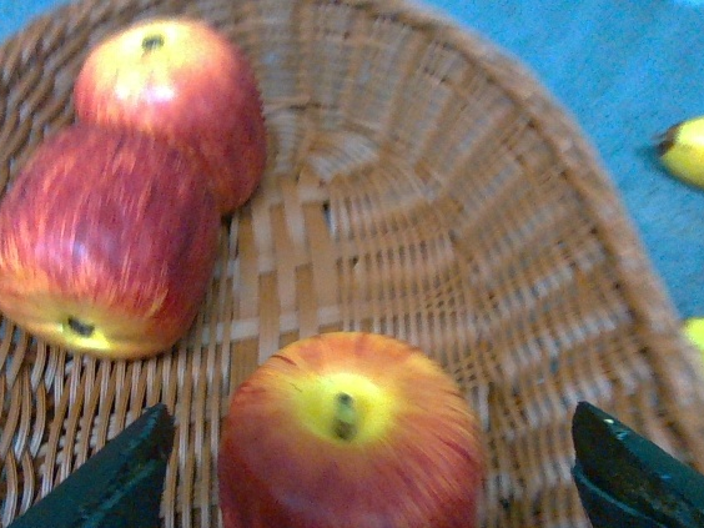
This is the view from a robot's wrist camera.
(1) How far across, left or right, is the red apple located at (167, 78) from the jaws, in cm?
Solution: left: 5.9
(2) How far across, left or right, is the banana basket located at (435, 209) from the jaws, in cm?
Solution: right: 4.6
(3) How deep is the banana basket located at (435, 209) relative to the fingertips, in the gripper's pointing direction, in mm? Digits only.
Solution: 150
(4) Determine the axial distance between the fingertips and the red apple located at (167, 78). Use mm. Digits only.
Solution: 105
